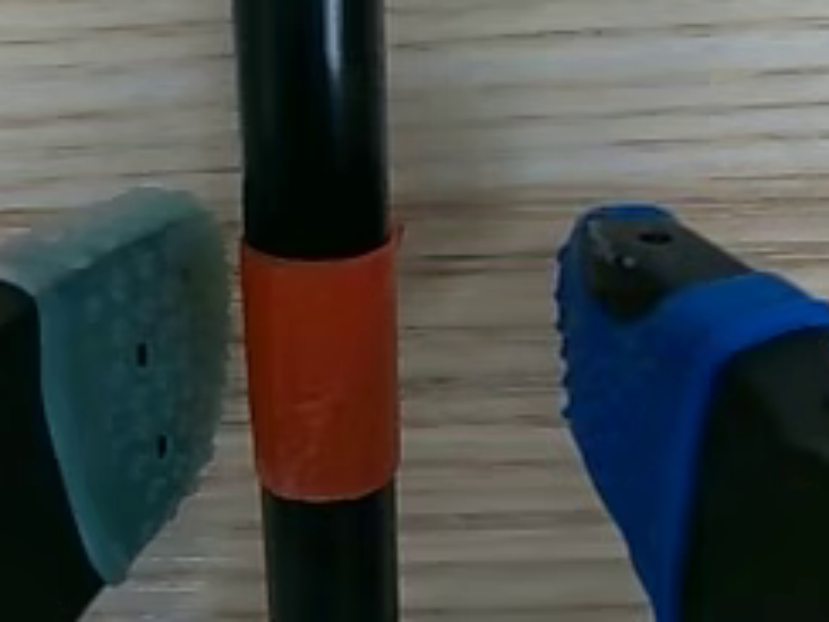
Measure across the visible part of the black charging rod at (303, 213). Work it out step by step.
Actual size ≈ 1.1 cm
Edge pixels: (244, 215), (390, 211)
Apparent size = sqrt((390 - 244)^2 + (215 - 211)^2) = 146 px
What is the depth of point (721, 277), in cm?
9.1
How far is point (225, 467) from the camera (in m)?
0.149
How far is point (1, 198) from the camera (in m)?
0.135
